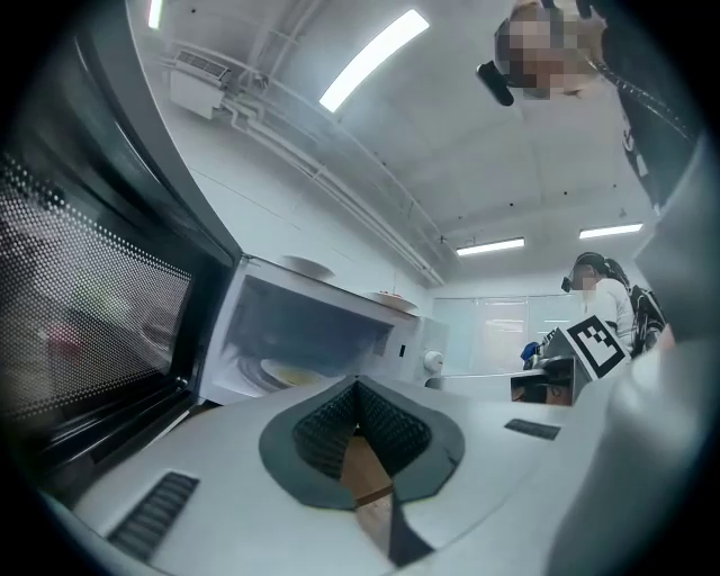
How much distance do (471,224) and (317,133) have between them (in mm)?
3294

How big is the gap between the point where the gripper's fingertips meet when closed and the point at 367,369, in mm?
268

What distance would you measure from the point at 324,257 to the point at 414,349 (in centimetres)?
235.0

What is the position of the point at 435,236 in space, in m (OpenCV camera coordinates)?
(1.621, -1.094, 3.367)

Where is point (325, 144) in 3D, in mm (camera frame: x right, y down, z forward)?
(-492, -2059, 1982)

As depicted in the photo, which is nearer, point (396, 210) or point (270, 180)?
point (270, 180)

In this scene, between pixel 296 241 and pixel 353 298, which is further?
pixel 296 241

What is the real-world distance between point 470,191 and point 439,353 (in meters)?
3.354

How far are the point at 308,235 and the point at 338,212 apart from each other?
2.323ft

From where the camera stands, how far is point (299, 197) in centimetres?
224.9

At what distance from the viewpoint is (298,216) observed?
224.5 cm

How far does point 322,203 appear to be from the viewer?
8.147 feet

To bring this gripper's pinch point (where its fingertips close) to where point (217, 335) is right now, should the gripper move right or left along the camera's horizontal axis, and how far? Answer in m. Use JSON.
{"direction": "left", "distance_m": 0.214}

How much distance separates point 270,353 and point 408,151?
307.3 cm

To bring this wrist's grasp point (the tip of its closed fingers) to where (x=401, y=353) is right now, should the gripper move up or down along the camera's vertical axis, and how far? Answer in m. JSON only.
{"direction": "down", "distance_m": 0.076}

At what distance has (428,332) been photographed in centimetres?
30.9

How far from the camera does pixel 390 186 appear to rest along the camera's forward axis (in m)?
2.610

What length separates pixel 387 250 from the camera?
336.0cm

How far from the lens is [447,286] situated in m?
3.734

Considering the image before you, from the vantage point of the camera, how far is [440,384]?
0.125 meters

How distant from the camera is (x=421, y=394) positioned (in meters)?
0.072

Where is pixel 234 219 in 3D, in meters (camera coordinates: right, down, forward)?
(-1.517, -0.824, 1.700)

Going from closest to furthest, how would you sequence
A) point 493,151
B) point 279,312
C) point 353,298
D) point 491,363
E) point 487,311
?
1. point 353,298
2. point 279,312
3. point 493,151
4. point 491,363
5. point 487,311

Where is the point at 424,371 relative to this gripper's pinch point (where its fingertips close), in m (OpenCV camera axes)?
(0.115, 0.107, 0.183)

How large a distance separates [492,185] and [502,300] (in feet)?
7.286

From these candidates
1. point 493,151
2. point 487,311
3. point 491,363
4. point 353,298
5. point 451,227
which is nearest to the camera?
point 353,298

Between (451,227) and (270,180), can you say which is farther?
(451,227)
